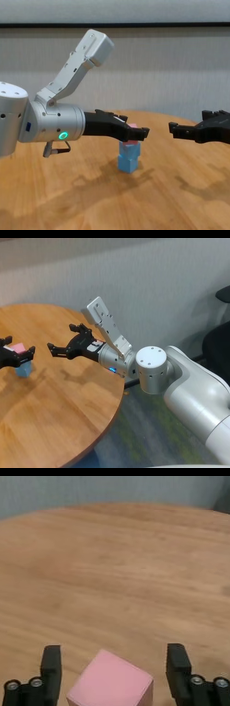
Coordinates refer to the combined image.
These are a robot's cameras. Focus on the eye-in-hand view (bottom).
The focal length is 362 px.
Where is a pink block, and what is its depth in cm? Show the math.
Location: (110, 693)
Opposite edges: (71, 689), (153, 683)
Span in the image = √((153 - 71)² + (689 - 683)²) = 82 px
Actual span ≈ 3.8 cm
Depth = focal length · actual span / span in the image = 362 · 3.8 / 82 = 16.8 cm
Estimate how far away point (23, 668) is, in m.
0.282
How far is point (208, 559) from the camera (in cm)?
34.7
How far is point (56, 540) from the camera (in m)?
0.393
